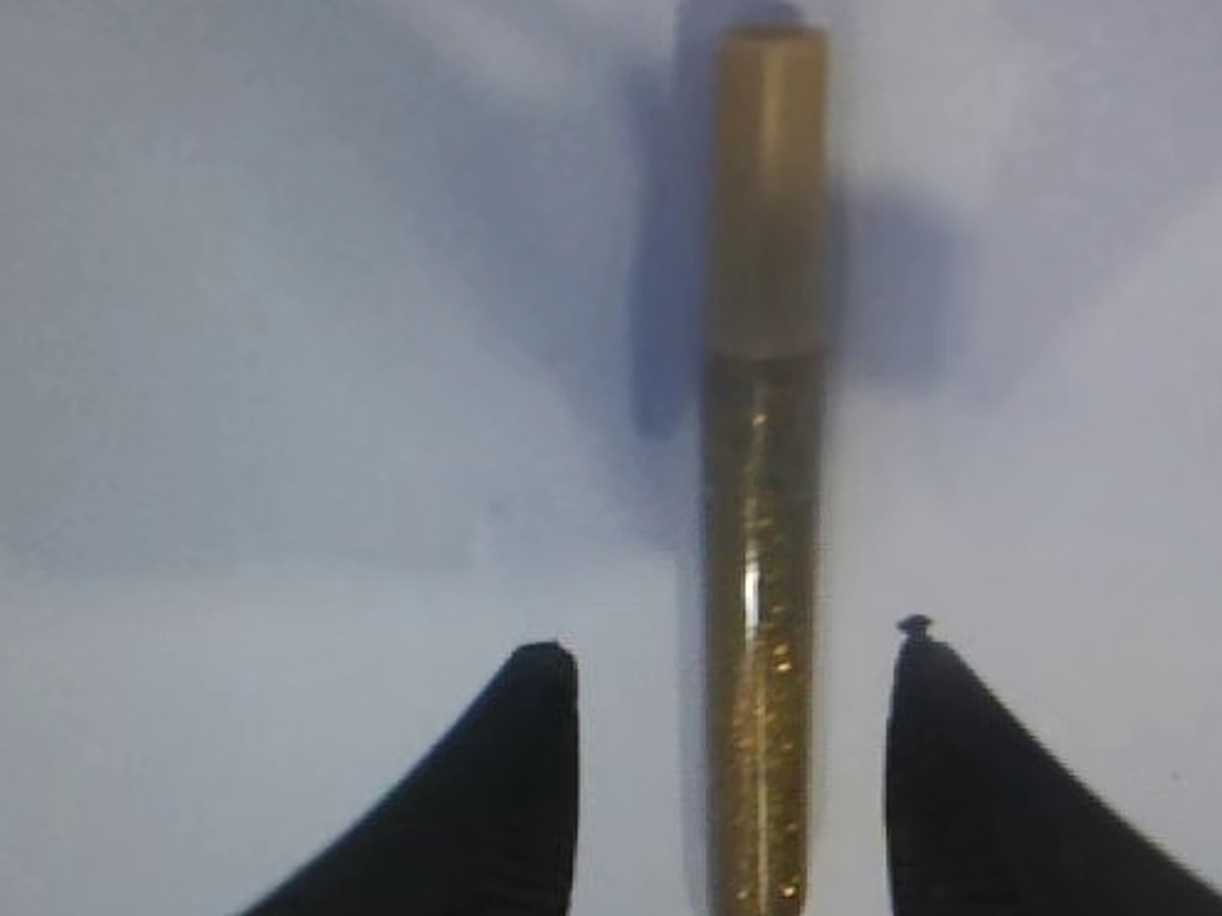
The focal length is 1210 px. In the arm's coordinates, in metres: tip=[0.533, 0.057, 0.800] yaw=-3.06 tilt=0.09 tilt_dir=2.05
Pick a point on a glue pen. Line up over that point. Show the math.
Glue pen: pixel (764, 551)
Spot straight below the gripper: (728, 593)
Offset right in the image ≈ 0.004 m
Offset up in the image ≈ 0.006 m
Image right, in the arm's axes = (cos(yaw), sin(yaw)) = (cos(-3.06), sin(-3.06)) = (-0.997, -0.082)
Image up, in the arm's axes = (-sin(yaw), cos(yaw)) = (0.082, -0.997)
Move = offset right · image right + offset up · image up = 0.004 · (-0.997, -0.082) + 0.006 · (0.082, -0.997) = (-0.003, -0.006) m
Goal = tip + move = (0.533, 0.057) + (-0.003, -0.006) = (0.530, 0.051) m
Distance to move = √((-0.003)² + (-0.006)²) = 0.007 m
Lined up already (within 0.02 m)? 0.007 < 0.02, so yes
